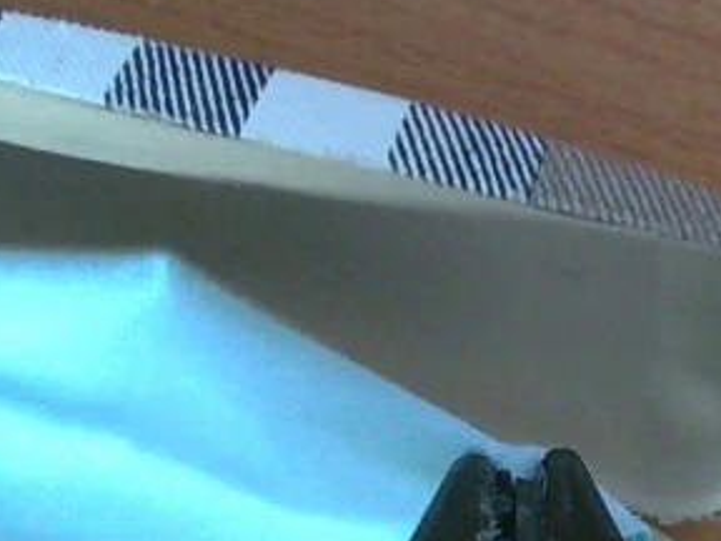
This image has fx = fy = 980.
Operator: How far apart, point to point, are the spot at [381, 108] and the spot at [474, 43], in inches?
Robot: My estimate is 2.0in.
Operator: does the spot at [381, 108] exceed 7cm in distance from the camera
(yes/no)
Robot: Yes
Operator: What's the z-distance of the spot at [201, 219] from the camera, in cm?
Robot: That's 14.9cm.
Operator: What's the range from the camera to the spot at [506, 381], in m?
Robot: The depth is 0.143m.
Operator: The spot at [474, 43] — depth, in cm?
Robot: 15.4cm, roughly.
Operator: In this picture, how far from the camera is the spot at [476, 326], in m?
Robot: The camera is 0.142m from the spot at [476, 326].
